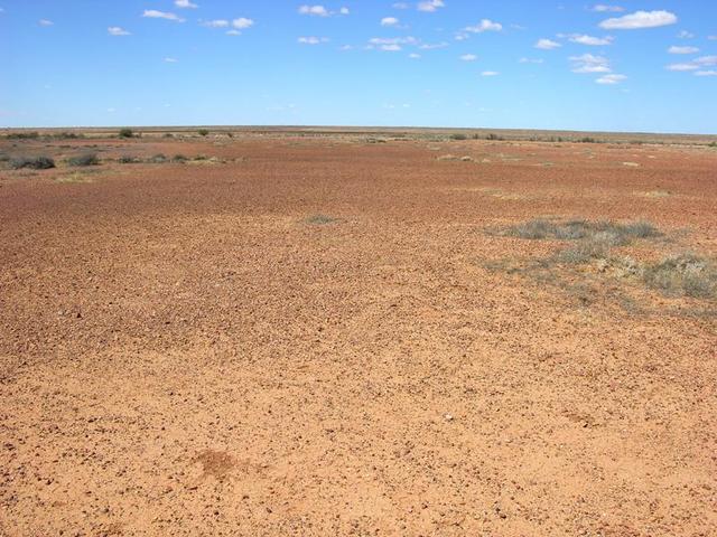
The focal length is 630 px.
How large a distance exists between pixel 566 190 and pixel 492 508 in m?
21.7

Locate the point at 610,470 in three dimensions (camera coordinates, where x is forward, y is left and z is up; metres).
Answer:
(4.94, -1.97, -1.59)

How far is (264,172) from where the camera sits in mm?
31750

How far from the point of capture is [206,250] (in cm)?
1253

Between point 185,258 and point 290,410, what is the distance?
6536 mm

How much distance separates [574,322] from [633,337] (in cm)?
76

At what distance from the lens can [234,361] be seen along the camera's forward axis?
698cm

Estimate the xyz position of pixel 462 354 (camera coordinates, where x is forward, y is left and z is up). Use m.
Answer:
(7.21, -1.19, -0.98)

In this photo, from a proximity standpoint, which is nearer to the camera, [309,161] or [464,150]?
[309,161]

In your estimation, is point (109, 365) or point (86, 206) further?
point (86, 206)

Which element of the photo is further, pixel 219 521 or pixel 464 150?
pixel 464 150

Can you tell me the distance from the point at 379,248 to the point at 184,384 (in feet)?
22.5

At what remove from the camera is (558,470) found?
492cm

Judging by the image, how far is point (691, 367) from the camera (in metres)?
6.88

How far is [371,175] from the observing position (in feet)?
103

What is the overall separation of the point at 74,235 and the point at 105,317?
6.65 m

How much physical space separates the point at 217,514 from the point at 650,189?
2480cm

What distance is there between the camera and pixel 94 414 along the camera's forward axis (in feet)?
19.1

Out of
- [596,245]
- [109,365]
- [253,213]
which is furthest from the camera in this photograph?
[253,213]

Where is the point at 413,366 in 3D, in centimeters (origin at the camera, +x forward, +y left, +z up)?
(688, -61, -107)

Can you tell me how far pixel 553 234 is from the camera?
46.0 feet

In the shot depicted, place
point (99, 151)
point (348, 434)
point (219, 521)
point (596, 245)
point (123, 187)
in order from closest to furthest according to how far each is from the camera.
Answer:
point (219, 521)
point (348, 434)
point (596, 245)
point (123, 187)
point (99, 151)

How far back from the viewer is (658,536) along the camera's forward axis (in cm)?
418
